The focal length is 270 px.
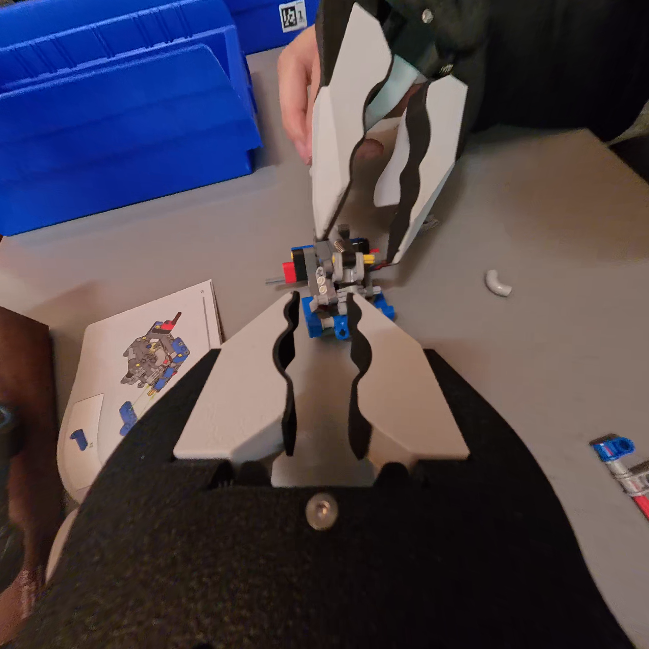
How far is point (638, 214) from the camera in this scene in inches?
8.05

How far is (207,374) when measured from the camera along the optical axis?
0.278 feet

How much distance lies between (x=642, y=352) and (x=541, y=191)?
14.1 cm

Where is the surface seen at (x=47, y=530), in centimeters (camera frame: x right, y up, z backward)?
(-15.2, -11.3, -15.0)

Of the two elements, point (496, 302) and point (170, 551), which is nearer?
point (170, 551)

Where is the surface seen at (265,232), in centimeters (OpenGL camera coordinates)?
(-5.2, 8.2, -24.3)

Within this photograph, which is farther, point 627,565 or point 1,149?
point 1,149

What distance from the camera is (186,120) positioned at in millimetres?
221

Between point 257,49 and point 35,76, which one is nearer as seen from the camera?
point 35,76

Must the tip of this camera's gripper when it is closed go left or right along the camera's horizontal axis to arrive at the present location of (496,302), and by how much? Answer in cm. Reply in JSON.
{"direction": "right", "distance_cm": 11.9}

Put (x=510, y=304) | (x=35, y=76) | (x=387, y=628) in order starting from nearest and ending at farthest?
(x=387, y=628)
(x=510, y=304)
(x=35, y=76)

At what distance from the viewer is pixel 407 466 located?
2.50 inches

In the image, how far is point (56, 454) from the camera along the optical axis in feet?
0.527

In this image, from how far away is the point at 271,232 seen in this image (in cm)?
24.2

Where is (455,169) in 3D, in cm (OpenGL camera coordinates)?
(11.9, 14.1, -24.8)

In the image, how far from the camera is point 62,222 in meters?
0.281

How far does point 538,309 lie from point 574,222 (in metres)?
0.087

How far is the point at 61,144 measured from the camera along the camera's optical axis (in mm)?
217

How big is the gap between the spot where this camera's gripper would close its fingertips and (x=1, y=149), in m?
0.284

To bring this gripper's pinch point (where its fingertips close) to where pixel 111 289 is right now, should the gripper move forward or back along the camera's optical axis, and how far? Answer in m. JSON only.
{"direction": "forward", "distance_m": 0.082}

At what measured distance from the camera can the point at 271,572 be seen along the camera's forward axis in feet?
0.140

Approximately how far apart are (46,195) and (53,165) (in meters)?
0.038

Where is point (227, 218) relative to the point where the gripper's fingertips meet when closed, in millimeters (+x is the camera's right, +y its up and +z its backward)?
(-91, 85, -103)

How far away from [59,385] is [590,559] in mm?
335

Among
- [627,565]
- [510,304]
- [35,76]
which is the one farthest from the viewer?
[35,76]

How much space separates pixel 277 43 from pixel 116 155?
0.405 meters

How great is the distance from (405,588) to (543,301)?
205 millimetres
